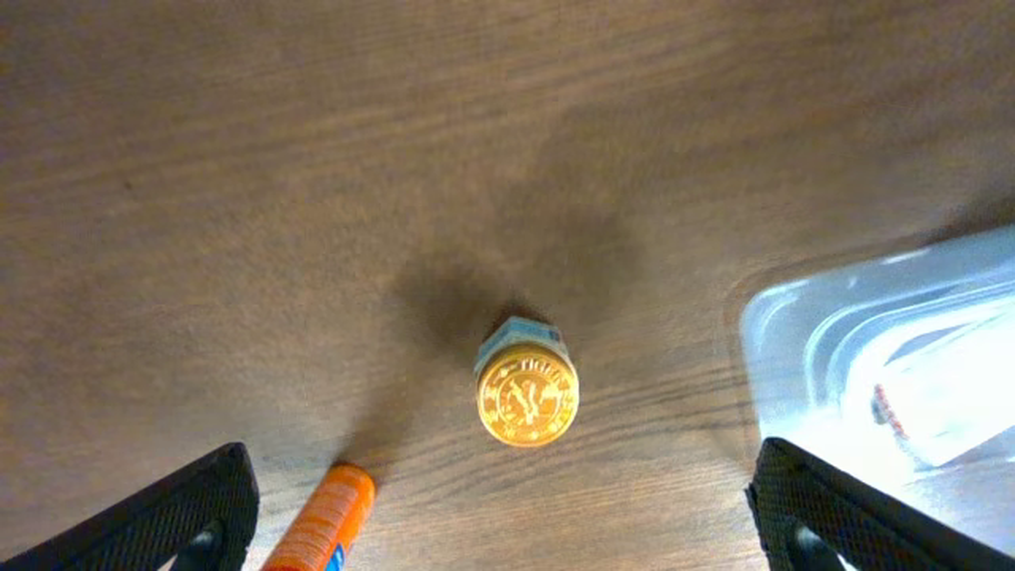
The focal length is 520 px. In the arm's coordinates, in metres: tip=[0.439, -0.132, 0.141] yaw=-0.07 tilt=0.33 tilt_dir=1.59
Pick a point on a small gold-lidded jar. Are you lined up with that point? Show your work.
Small gold-lidded jar: at (527, 387)
Going straight down, the gripper lands at: (514, 338)
Error right in the image ≈ 0.005 m
Error up in the image ≈ -0.017 m
Image right, in the arm's axes = (cos(yaw), sin(yaw)) = (cos(-0.07), sin(-0.07)) = (0.998, -0.070)
Image up, in the arm's axes = (-sin(yaw), cos(yaw)) = (0.070, 0.998)
Move = error right × image right + error up × image up = 0.005 × (0.998, -0.070) + (-0.017) × (0.070, 0.998) = (0.004, -0.017) m
Goal = tip + move = (0.439, -0.132) + (0.004, -0.017) = (0.443, -0.149) m
Distance to move = √(0.004² + (-0.017)²) = 0.017 m
Lined up (within 0.02 m)? 0.017 < 0.02, so yes
